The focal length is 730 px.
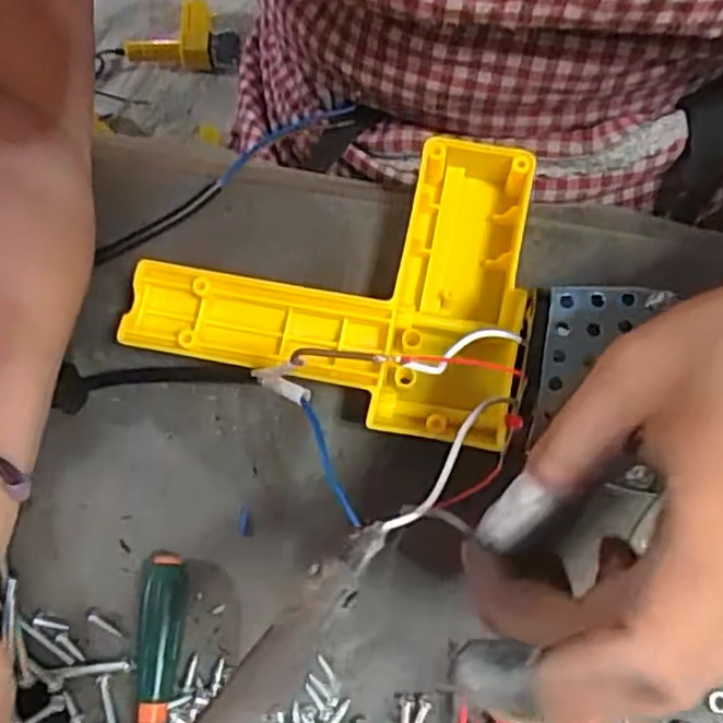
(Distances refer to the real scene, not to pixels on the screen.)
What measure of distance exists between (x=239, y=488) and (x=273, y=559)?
0.101ft

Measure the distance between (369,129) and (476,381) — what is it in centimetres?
17.3

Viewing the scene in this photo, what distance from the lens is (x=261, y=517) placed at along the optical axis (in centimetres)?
28.4

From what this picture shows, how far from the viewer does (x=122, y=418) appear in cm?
30.7

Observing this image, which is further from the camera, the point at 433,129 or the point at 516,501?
the point at 433,129

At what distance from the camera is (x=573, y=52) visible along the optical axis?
1.002ft

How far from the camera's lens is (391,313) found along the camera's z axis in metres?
0.273

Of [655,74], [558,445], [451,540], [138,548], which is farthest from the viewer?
[655,74]

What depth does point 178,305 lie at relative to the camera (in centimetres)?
29.0

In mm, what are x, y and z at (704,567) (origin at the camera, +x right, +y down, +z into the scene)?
(63, 38, 135)

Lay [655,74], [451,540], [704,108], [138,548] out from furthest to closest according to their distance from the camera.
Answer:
[704,108] > [655,74] > [138,548] > [451,540]

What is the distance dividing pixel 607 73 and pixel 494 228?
82 mm

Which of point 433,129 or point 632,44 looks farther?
point 433,129

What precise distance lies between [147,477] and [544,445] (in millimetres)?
174

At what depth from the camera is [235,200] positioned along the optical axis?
0.333 meters

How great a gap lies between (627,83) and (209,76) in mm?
1367

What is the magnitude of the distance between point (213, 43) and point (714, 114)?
1372 mm

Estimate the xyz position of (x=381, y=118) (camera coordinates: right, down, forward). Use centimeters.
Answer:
(1.1, -13.1, 39.5)

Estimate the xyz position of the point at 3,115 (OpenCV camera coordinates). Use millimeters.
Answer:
(-132, -91, 271)

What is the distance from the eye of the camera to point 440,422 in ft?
0.851

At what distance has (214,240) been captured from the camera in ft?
1.082

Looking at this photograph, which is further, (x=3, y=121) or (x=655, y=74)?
(x=655, y=74)

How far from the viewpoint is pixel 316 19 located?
350mm
